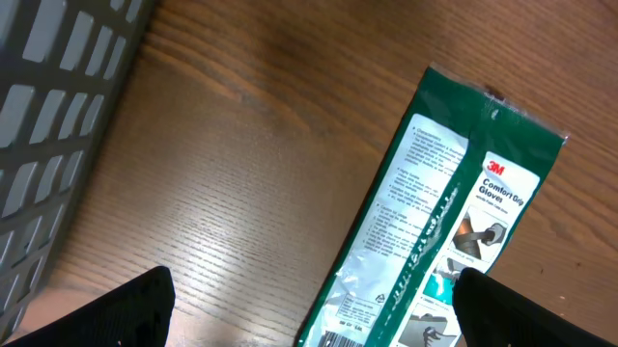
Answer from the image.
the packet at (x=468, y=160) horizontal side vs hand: right
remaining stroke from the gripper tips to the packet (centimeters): 17
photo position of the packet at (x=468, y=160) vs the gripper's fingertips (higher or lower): higher
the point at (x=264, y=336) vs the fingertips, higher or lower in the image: lower
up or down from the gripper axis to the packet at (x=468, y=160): down
